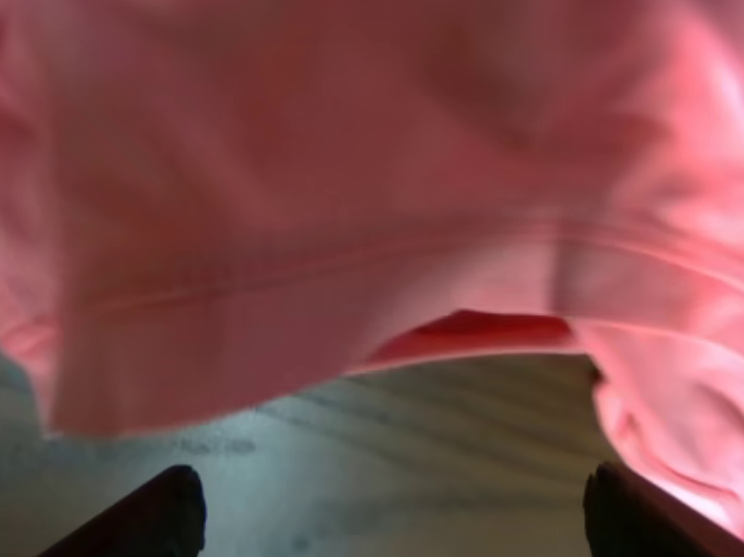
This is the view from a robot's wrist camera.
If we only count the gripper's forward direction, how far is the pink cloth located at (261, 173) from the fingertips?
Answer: 0.04 m
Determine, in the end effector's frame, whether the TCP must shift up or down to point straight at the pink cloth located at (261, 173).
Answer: up
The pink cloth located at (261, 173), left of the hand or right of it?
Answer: left
